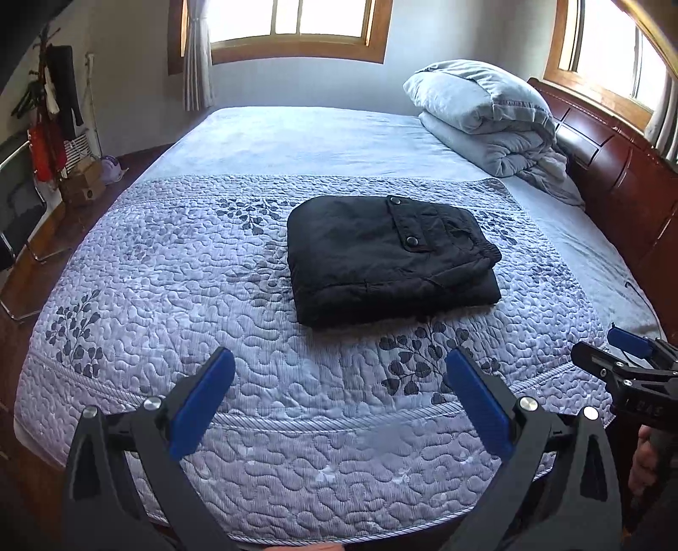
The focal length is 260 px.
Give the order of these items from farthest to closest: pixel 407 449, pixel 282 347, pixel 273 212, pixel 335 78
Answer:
pixel 335 78, pixel 273 212, pixel 282 347, pixel 407 449

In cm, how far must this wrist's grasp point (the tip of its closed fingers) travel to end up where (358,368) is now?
20.8

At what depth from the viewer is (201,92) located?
134.1 centimetres

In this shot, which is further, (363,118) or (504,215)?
(363,118)

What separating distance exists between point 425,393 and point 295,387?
0.550 ft

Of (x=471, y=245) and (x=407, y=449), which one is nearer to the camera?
(x=407, y=449)

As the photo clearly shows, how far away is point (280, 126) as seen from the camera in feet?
3.274

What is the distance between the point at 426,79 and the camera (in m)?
1.029

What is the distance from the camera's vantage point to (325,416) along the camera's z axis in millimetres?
278

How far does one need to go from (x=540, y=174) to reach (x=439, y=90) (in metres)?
0.613

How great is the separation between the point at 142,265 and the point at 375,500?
0.530 m

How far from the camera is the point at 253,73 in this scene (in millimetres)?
1423

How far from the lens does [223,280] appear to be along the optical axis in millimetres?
393

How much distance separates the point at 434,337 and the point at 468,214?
0.801 ft

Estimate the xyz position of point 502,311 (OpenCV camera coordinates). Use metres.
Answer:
(0.288, 0.058, 0.399)

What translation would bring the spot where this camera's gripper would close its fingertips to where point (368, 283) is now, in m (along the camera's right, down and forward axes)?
(0.034, -0.030, 0.187)

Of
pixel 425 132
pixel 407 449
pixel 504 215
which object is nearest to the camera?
pixel 407 449

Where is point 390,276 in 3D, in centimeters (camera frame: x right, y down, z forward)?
(6.3, -0.4, 33.0)

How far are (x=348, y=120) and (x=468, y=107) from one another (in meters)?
0.608

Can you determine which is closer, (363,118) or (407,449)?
(407,449)

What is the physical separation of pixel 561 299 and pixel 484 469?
0.414 meters

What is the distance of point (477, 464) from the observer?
237mm

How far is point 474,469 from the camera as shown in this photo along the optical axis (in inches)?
9.13

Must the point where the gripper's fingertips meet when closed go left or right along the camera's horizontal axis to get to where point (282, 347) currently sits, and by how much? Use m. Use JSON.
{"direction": "left", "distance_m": 0.076}

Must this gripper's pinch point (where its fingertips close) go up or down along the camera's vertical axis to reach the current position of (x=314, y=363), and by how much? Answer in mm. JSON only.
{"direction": "down", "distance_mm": 72}

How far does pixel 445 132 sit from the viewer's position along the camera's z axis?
101.5 cm

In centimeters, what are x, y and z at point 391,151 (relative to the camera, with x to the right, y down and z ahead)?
(19.4, -49.2, 90.1)
